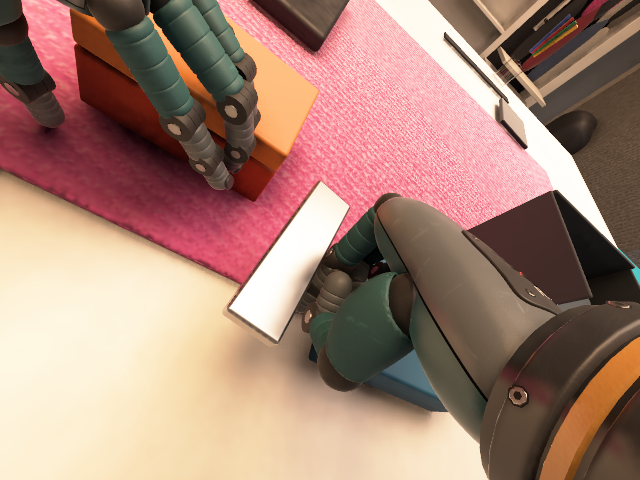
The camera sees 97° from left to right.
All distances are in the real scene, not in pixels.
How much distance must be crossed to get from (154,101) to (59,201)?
0.11 m

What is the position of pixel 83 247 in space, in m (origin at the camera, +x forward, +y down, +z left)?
(0.171, 0.005, 0.143)

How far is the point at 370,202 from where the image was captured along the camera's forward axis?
1.094 ft

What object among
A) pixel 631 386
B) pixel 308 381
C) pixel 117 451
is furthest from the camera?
pixel 308 381

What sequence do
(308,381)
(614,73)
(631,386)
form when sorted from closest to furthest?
(631,386) < (308,381) < (614,73)

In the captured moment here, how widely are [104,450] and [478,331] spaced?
183 mm

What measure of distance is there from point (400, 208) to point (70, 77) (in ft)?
0.82

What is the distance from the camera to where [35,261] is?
15.7 centimetres

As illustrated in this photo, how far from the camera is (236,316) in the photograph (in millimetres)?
127

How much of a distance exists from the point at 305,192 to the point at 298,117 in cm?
7.8

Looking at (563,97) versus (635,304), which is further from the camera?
(563,97)

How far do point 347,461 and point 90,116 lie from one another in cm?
30.5

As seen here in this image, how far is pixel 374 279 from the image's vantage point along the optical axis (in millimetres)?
105

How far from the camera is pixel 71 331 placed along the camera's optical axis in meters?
0.15

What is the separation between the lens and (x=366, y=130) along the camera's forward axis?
399mm

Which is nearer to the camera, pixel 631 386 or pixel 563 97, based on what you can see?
pixel 631 386

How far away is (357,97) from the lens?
426 mm

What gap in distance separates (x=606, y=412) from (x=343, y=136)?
354 mm

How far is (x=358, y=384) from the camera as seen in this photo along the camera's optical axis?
11.8 cm

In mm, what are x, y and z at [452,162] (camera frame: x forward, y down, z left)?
(520, -142, -244)

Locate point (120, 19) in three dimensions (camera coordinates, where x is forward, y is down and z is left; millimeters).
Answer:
(98, -76, 69)

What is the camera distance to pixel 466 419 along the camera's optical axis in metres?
0.07

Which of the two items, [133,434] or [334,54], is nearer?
[133,434]
